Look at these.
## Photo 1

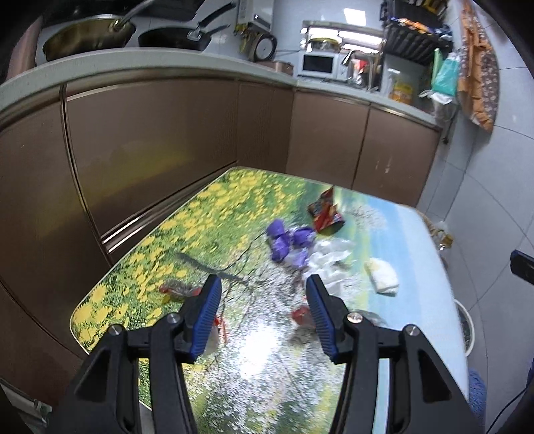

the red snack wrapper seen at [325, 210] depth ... 0.359 m
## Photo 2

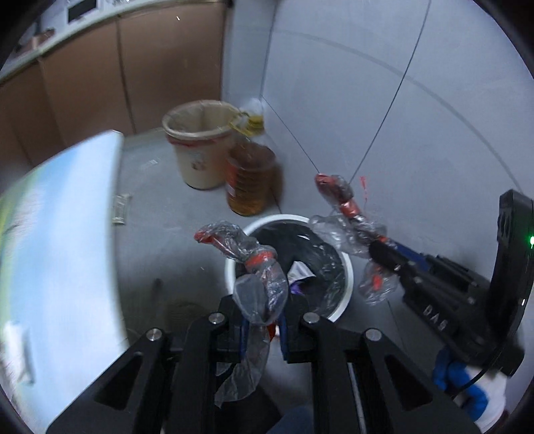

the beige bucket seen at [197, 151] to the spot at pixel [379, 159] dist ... 0.525 m
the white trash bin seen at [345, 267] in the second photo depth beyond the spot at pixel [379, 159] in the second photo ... 0.098 m
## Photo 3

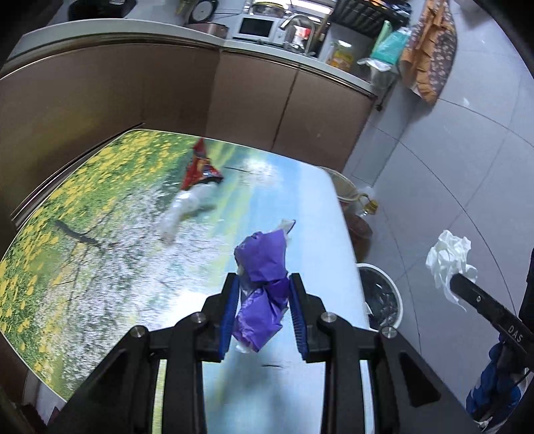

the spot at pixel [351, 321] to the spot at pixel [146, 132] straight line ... 0.628 m
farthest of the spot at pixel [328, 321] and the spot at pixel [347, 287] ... the spot at pixel [347, 287]
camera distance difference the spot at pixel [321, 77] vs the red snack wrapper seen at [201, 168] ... 0.533 m
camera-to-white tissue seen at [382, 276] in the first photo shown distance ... 0.275 m
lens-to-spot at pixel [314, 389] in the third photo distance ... 0.161 m
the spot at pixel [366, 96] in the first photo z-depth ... 0.862 m
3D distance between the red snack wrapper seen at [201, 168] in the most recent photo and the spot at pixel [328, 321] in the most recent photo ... 0.304 m
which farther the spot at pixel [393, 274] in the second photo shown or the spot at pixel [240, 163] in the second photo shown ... the spot at pixel [240, 163] in the second photo shown
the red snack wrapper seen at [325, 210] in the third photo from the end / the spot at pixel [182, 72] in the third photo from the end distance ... 0.466 m
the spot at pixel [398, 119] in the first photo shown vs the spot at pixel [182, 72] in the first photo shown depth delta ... 0.477 m
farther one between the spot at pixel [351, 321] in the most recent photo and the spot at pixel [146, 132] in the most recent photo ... the spot at pixel [146, 132] in the most recent photo
